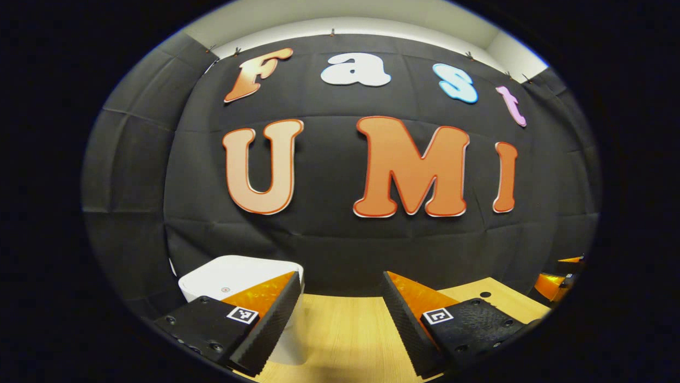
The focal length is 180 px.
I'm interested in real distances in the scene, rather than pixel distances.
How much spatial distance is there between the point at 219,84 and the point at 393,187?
103.7cm

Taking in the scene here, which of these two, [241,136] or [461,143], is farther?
[241,136]

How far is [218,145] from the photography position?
0.572 m

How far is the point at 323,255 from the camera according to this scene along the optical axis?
0.518 metres

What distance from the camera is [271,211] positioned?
20.52 inches

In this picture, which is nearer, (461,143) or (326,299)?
(461,143)

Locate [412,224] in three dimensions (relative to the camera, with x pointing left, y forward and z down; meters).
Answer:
(-0.215, 0.473, 0.111)

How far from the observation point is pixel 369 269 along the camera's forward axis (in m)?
0.499

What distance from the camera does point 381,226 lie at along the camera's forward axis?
48.7cm

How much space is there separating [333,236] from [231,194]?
410mm

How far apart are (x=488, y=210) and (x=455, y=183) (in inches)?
6.37

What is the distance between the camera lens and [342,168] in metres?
0.495

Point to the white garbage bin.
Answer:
(240, 283)

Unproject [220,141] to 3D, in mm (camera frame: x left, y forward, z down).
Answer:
(490, 568, -235)

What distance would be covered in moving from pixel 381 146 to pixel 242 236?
59.8 cm

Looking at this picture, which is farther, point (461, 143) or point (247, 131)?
point (247, 131)

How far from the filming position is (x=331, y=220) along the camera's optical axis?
508 mm

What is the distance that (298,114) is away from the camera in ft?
1.702
